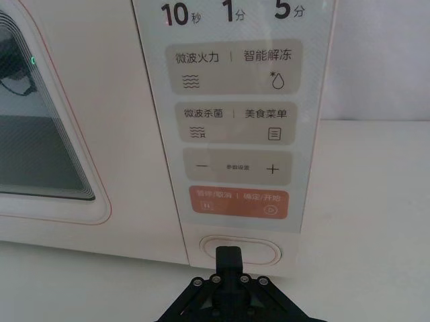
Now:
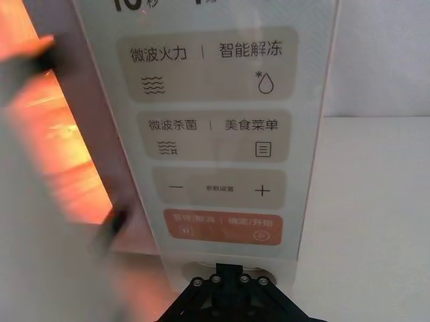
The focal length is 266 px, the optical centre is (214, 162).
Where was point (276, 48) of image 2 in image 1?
[287, 54]
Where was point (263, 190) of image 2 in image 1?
[273, 169]
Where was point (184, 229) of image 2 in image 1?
[205, 204]
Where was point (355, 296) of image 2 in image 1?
[352, 274]
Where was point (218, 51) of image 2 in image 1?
[242, 56]
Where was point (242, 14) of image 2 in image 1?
[262, 29]
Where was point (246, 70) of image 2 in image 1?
[264, 71]
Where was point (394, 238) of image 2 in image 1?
[388, 227]
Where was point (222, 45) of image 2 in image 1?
[246, 51]
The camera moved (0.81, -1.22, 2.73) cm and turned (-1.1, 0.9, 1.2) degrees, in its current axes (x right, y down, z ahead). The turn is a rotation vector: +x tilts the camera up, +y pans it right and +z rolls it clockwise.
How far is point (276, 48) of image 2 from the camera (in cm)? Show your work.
Same point in image 1: (287, 54)
Lens distortion: small
With the camera's turn undone = (287, 54) rotated by (1.1, -0.9, -1.2) degrees = (281, 47)
Disparity in x = 281 - 276 = 5 px, too small to triangulate
Depth: about 8.1 cm
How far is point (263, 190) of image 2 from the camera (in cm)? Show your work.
Same point in image 1: (273, 169)
Lens distortion: small
With the camera's turn undone = (273, 169) rotated by (1.1, -0.9, -1.2) degrees = (269, 163)
Disparity in y = 163 - 190 = -27 px
Pixels from centre = 163 - 162 = 1 px
Depth = (focal length * move down - pixels from centre * move ahead) / disparity = (266 * (-1.22) - 1 * 2.73) / (-27) = (-324.52 - 2.73) / (-27) = -327.25 / (-27) = 12.1 cm
